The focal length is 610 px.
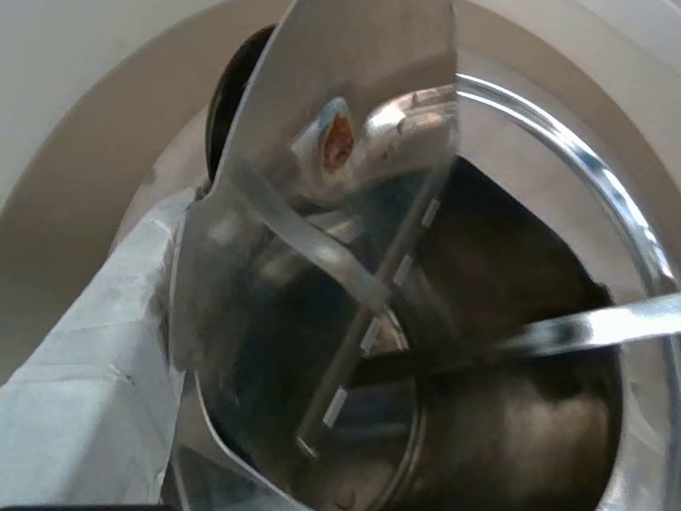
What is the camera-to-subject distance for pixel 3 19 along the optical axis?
175 mm

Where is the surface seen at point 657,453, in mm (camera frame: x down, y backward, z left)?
(84, -246, -135)

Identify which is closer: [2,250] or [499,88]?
[2,250]

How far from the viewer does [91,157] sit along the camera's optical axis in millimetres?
176

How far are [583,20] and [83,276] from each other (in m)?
0.242

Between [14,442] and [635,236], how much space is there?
0.253 meters

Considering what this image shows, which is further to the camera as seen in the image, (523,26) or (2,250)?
(523,26)

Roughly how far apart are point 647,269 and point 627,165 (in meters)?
0.048

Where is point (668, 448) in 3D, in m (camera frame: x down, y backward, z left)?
(0.083, -0.248, -0.141)

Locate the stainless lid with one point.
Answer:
(331,108)

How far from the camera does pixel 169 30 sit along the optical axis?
0.631 feet

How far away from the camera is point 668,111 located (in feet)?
0.958

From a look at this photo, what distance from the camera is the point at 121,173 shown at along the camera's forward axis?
0.583 ft

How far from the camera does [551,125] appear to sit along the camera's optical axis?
0.248 meters

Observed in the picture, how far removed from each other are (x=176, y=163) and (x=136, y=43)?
0.131ft

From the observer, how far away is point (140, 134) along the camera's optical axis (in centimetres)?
18.2

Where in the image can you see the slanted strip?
[612,326]

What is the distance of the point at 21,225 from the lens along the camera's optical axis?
16.6 cm

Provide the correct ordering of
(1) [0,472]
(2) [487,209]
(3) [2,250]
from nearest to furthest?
(1) [0,472], (3) [2,250], (2) [487,209]
